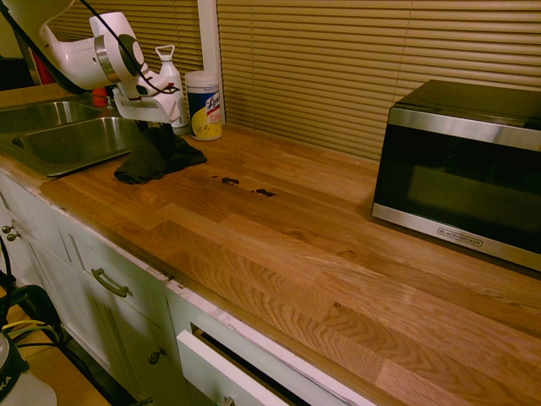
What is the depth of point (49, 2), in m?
0.490
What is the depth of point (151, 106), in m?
0.835
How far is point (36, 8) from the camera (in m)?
0.499
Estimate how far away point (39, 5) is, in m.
0.493
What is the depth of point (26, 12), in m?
0.508
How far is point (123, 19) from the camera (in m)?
0.737
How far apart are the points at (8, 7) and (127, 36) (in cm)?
21.6
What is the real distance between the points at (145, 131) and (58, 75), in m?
0.280
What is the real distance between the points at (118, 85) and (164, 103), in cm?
11.7
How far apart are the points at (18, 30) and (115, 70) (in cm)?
16.9
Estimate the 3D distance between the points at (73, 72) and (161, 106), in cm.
18.8
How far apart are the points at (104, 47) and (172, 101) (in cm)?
18.9
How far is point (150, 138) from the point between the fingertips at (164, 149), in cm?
5.0
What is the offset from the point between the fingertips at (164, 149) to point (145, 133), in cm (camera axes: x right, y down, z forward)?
-4.6, -4.2, -1.8
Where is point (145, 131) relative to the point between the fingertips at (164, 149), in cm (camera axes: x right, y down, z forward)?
-4.6, -4.6, -1.9
